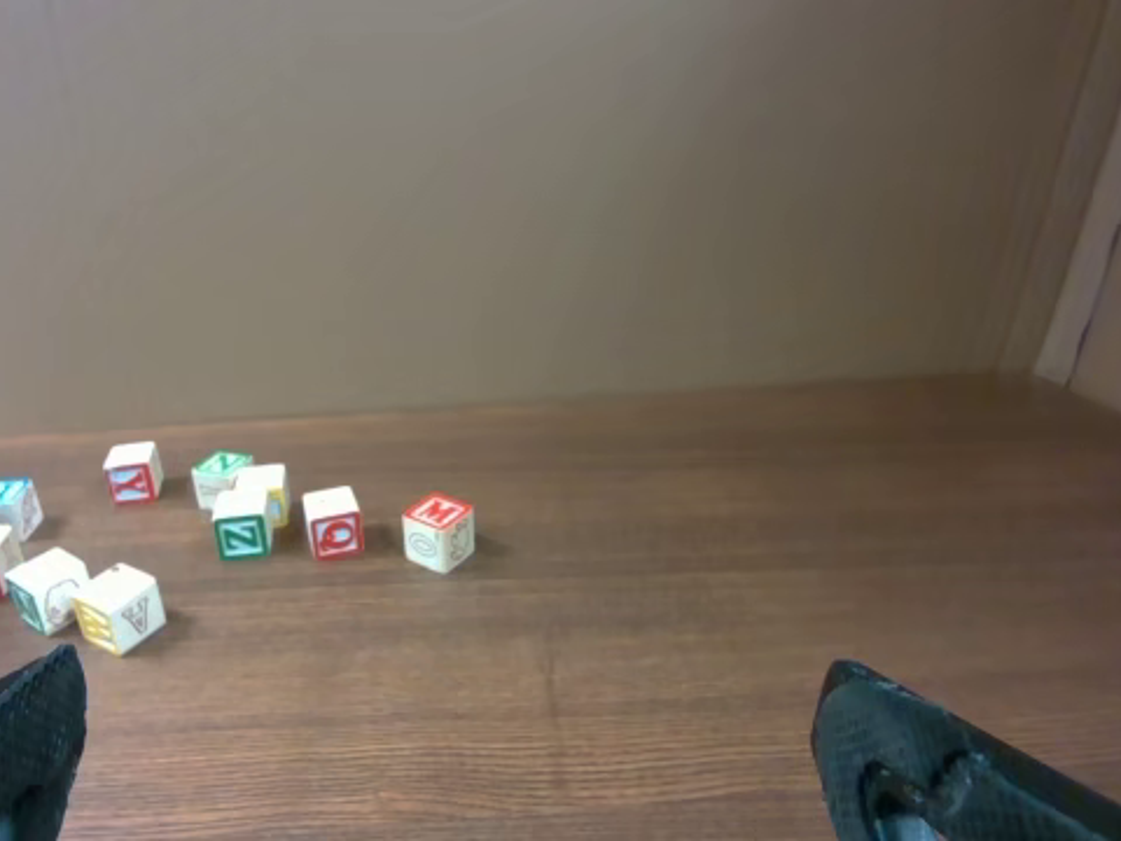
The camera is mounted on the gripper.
* **the pale wooden cube at 117,603 width across:** 5 centimeters
